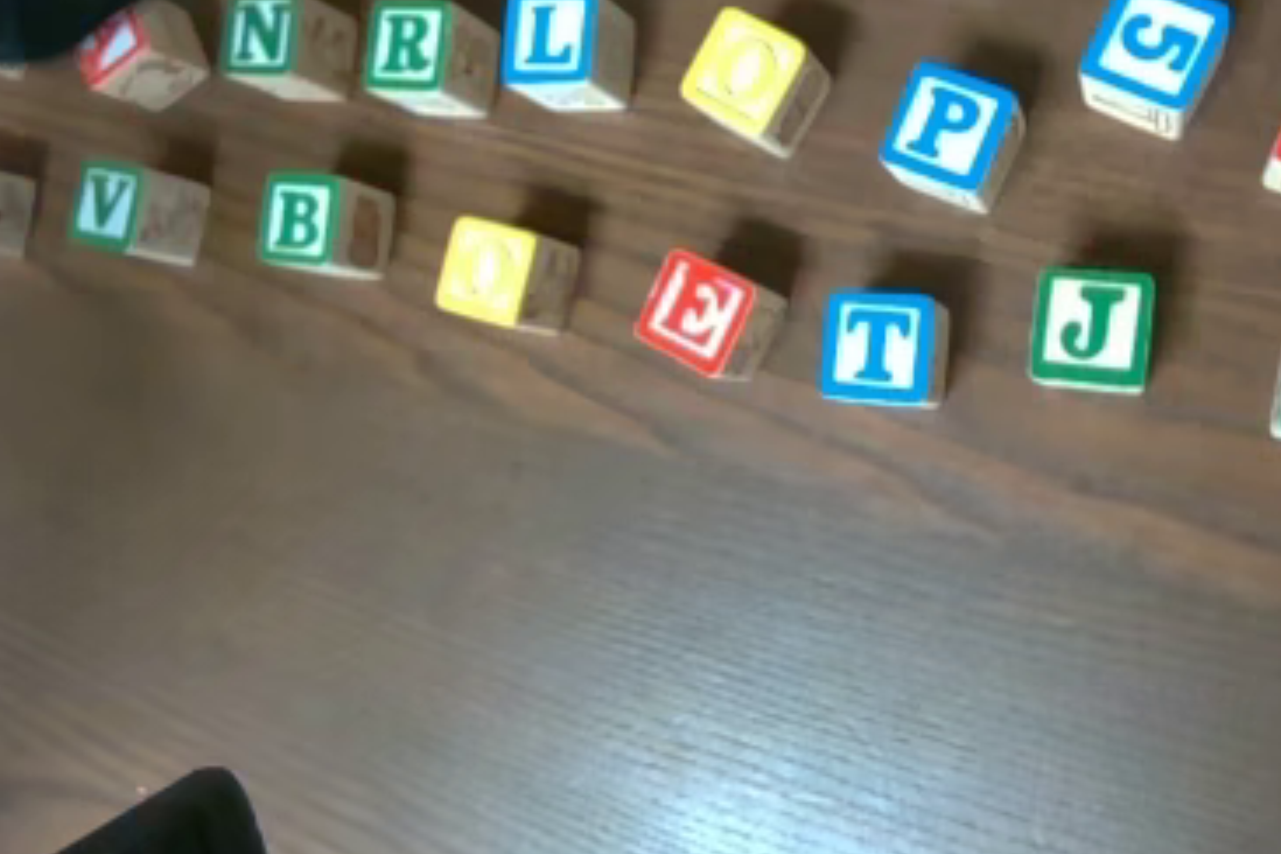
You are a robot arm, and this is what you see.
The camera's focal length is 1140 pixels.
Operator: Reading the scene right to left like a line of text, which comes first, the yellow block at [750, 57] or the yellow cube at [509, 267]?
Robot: the yellow block
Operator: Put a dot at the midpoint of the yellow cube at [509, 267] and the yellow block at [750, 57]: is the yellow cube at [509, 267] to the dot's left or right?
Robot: left
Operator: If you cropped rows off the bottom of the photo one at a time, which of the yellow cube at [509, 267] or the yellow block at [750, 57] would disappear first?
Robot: the yellow cube
